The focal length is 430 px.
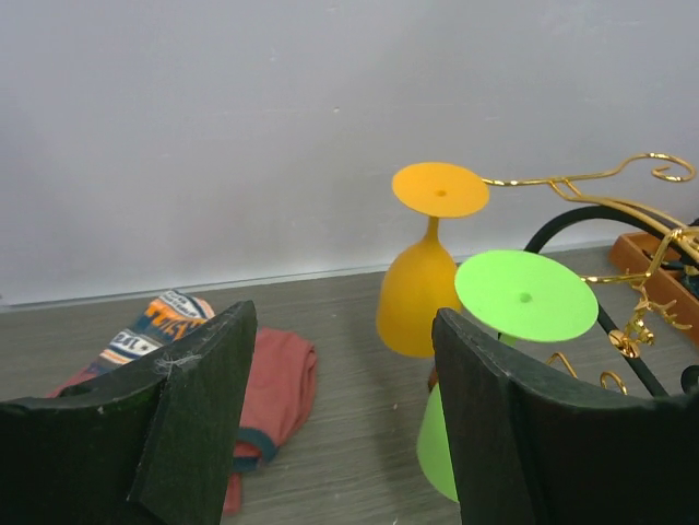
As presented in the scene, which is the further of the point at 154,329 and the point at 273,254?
the point at 273,254

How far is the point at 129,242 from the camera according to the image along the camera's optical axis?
536mm

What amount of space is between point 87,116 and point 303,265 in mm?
315

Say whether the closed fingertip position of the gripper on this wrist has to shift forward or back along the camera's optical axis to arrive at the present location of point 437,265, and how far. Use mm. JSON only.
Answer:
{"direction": "forward", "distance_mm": 216}

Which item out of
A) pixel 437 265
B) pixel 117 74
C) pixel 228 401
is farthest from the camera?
pixel 117 74

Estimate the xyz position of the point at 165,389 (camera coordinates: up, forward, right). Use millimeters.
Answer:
(-23, 77, -33)

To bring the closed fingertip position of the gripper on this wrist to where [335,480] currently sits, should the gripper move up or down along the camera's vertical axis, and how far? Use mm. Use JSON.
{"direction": "down", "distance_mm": 192}

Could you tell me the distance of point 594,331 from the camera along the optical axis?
1.854ft

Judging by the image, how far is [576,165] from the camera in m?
0.61

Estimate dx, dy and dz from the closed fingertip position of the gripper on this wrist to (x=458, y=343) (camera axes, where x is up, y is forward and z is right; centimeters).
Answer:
(-0.5, -3.4, 3.1)

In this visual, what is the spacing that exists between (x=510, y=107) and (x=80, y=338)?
1.952 feet

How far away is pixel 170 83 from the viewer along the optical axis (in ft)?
1.39

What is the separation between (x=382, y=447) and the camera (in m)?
0.44

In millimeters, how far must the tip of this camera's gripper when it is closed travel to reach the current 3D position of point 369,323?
411

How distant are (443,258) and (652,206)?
0.54 m

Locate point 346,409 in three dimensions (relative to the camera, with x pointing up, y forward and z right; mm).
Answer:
(-158, 466, -3)

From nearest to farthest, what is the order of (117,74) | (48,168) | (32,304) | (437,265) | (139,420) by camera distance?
1. (139,420)
2. (437,265)
3. (117,74)
4. (48,168)
5. (32,304)

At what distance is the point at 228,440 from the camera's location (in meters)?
0.12

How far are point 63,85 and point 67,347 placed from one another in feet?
0.96

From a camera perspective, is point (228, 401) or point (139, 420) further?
point (228, 401)

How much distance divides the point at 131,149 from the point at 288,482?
1.250 ft

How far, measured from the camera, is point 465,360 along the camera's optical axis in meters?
0.11

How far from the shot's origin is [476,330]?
11.6cm

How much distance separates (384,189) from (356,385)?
0.826 ft

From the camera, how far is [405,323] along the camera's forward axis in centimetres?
39.1

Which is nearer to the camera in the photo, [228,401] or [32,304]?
[228,401]

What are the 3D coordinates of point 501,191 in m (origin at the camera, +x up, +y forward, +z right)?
(0.103, 0.612, 0.218)
